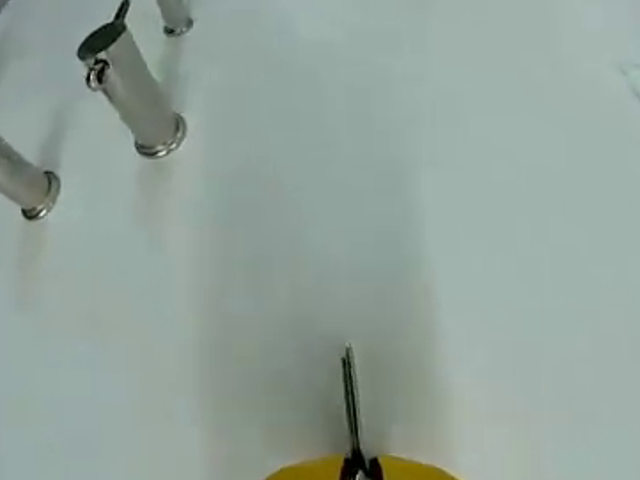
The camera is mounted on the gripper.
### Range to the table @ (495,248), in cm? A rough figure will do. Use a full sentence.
Seen from the camera, the table @ (495,248) lies at a depth of 14 centimetres.

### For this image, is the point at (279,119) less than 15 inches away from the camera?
Yes.

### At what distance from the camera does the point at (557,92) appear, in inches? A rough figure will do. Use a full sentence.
The point at (557,92) lies at roughly 7 inches from the camera.

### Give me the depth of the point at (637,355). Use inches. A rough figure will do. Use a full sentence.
The range from the camera to the point at (637,355) is 5 inches.

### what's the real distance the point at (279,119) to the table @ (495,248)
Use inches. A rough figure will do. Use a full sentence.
The 3D distance between the point at (279,119) and the table @ (495,248) comes to 4 inches.

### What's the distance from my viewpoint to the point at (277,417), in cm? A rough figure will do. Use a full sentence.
The point at (277,417) sits 12 centimetres from the camera.

